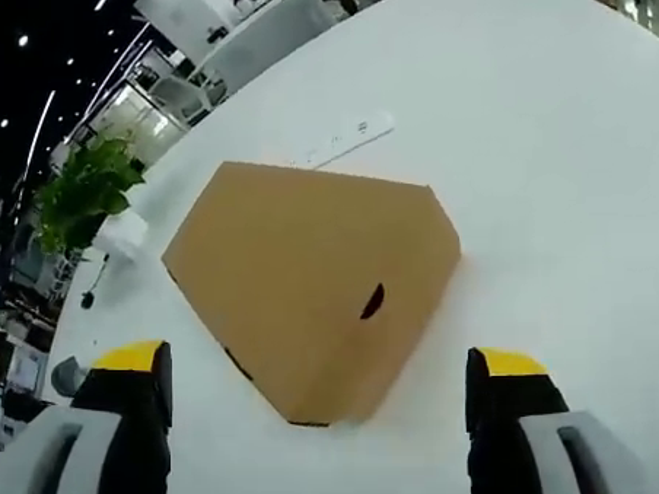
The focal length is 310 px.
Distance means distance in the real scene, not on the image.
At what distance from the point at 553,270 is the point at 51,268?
5839 mm

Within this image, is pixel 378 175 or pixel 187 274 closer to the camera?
pixel 187 274

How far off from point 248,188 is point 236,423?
0.799 ft

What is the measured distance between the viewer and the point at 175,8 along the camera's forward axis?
123.96 inches

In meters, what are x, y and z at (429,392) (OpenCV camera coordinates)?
(0.073, 0.107, 0.197)

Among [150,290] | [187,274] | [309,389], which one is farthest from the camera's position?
[150,290]

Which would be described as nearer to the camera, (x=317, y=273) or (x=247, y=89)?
(x=317, y=273)

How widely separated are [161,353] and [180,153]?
0.981 m

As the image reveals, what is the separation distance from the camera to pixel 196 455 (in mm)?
271

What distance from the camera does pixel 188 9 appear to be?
3214 millimetres

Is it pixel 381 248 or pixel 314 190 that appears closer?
pixel 381 248

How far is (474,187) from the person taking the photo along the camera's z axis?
10.03 inches

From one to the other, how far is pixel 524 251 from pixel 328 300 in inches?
6.13

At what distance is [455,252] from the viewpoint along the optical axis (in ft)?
0.687

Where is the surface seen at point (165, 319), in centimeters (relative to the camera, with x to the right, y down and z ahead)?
(-26.2, 12.6, 43.9)

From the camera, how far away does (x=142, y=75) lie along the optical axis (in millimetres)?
3967

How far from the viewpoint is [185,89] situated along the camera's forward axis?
198.1 centimetres

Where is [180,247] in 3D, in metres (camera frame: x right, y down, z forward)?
(-0.170, 0.003, 0.322)

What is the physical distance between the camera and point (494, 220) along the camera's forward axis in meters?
0.229

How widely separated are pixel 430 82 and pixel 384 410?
389 millimetres

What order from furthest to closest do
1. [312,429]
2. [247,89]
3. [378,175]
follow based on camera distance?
[247,89], [378,175], [312,429]

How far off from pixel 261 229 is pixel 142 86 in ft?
18.493

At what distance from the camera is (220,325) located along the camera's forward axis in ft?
0.688
